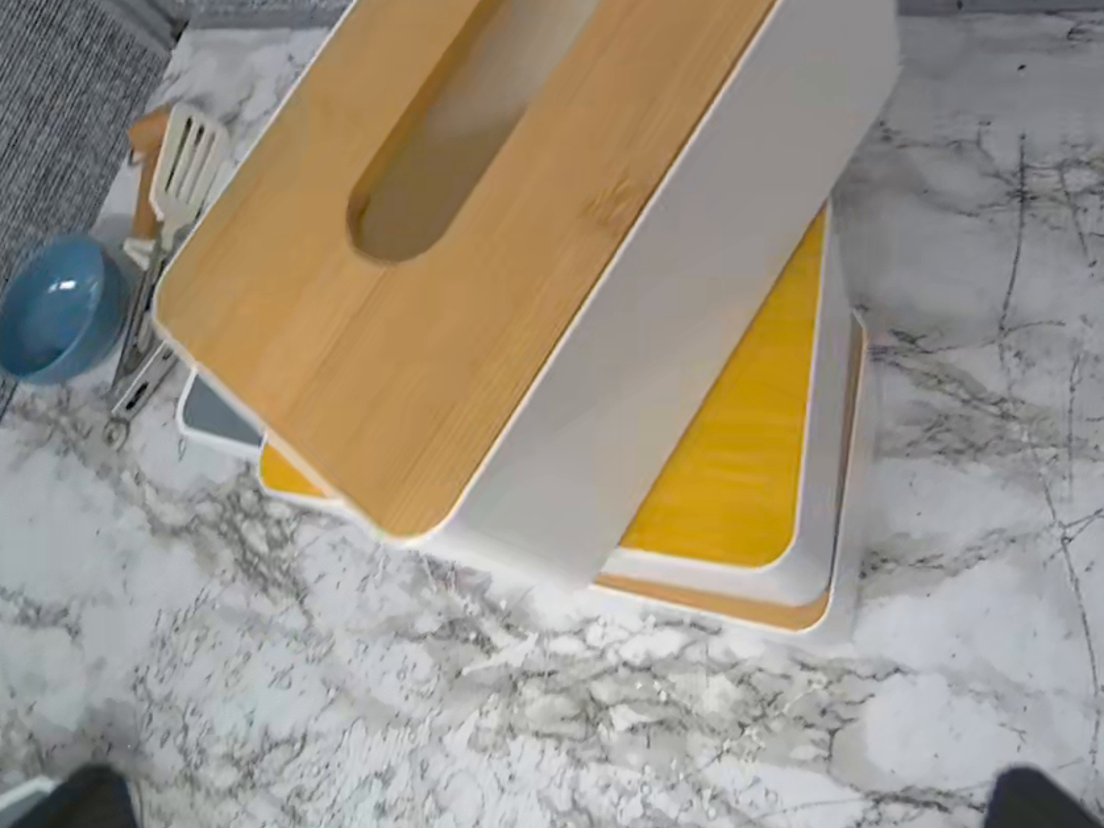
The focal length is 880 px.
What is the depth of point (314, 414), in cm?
22.1
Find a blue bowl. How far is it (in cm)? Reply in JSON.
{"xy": [63, 303], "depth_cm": 72.3}
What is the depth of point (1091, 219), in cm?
44.2
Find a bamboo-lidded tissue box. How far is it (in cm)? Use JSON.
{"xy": [468, 281], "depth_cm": 21.8}
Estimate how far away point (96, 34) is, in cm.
82.9
